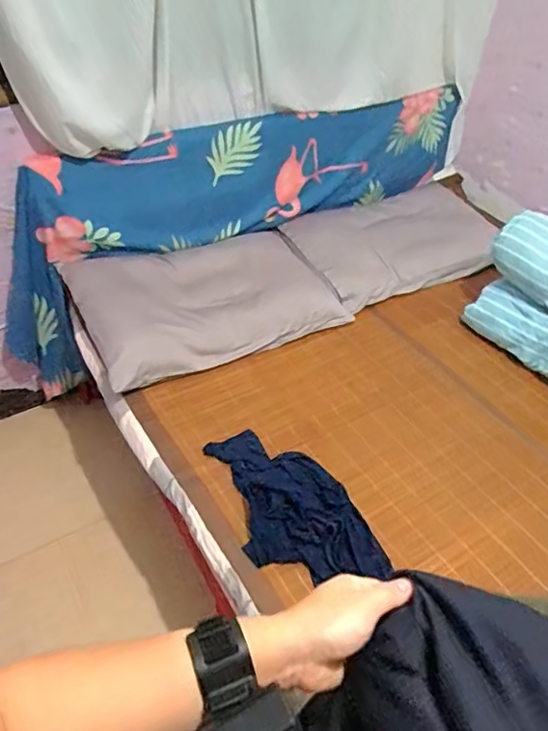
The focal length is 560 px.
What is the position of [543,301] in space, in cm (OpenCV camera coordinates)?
(67.0, -15.9, 139.3)

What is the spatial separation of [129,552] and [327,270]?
3.221ft

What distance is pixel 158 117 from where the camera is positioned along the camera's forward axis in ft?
4.66

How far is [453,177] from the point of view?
2.17m

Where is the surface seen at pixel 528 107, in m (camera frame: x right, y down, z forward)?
(0.813, -0.825, 1.791)

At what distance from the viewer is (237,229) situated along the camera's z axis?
5.449 ft

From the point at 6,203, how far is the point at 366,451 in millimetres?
1067

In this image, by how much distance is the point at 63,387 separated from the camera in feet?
5.63

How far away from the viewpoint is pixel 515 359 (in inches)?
58.00

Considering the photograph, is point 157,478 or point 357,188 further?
point 357,188

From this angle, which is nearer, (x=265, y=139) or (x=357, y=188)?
(x=265, y=139)

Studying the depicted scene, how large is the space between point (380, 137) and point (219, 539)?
139.6 centimetres

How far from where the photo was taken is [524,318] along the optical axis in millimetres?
1433

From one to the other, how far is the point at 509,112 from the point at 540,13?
28.9 cm

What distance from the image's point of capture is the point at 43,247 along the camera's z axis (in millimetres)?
1453

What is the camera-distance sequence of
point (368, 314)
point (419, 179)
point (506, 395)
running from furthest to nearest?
point (419, 179), point (368, 314), point (506, 395)

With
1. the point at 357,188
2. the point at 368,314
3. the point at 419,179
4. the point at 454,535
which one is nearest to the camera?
the point at 454,535

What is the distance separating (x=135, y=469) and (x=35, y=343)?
47.8 centimetres

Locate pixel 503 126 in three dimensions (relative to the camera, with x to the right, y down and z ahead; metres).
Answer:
(0.774, -0.807, 1.894)

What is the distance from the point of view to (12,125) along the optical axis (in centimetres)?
130.3

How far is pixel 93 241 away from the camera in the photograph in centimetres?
148.0

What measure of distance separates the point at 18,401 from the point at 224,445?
3.032 feet
